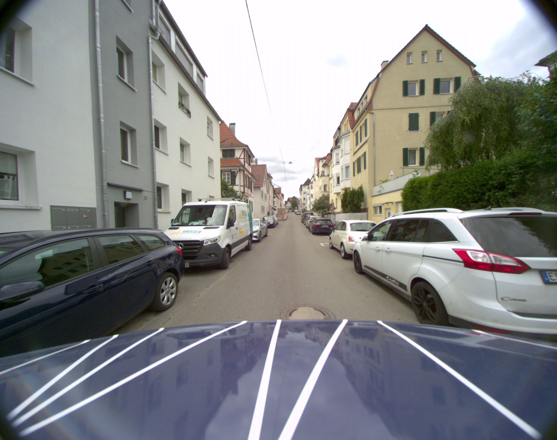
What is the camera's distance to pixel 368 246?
452 cm

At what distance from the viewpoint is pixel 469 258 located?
2221 mm

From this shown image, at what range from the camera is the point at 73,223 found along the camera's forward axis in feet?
16.7

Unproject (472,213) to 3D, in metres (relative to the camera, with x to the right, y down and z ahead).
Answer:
(7.24, -0.34, 7.36)

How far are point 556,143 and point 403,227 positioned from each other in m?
4.68

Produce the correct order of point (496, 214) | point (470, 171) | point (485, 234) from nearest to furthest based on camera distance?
point (485, 234) < point (496, 214) < point (470, 171)

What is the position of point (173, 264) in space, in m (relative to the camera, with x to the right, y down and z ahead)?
(-2.07, 0.82, 3.81)

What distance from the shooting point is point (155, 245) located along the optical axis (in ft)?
11.8

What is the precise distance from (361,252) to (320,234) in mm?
12528

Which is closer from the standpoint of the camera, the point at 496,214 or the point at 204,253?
the point at 204,253

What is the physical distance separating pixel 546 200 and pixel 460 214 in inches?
91.5

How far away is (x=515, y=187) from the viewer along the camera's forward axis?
19.0ft

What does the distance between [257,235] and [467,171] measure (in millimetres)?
9990

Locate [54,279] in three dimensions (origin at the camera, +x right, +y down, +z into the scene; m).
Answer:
(-3.32, 0.84, 2.89)

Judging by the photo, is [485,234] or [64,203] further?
[64,203]

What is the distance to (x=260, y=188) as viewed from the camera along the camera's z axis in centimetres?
3771

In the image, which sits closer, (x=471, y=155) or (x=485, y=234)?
(x=485, y=234)

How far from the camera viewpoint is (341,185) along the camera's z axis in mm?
26455

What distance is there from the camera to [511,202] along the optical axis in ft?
20.1

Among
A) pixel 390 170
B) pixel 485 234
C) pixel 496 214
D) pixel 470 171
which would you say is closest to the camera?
pixel 485 234

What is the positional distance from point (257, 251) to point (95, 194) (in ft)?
21.0

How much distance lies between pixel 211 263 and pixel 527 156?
9686 millimetres

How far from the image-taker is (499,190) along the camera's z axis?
21.0 feet
